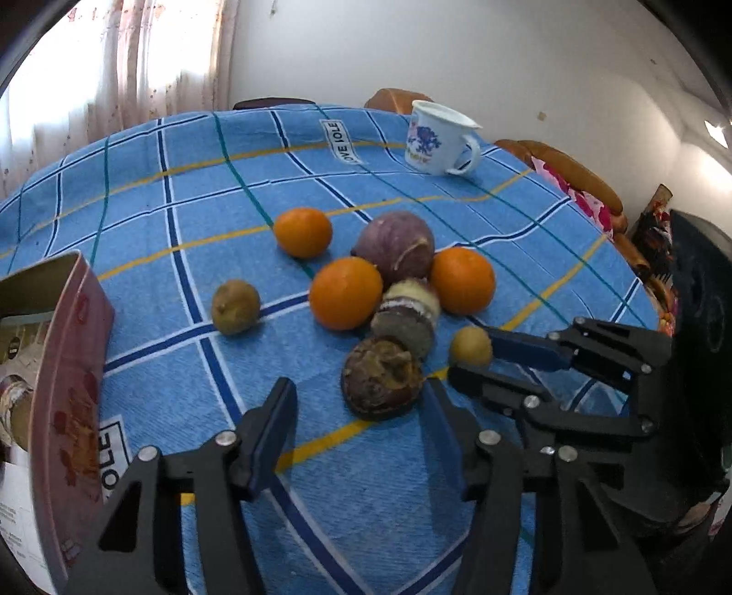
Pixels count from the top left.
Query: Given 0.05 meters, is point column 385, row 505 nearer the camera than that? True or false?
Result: False.
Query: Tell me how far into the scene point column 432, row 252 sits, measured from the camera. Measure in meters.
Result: 0.16 meters.
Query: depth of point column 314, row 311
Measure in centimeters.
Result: 14 centimeters.
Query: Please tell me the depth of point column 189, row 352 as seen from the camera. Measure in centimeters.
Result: 12 centimeters.
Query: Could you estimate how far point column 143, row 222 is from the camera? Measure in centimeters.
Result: 18 centimeters.
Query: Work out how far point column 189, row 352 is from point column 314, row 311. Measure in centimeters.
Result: 7 centimeters.
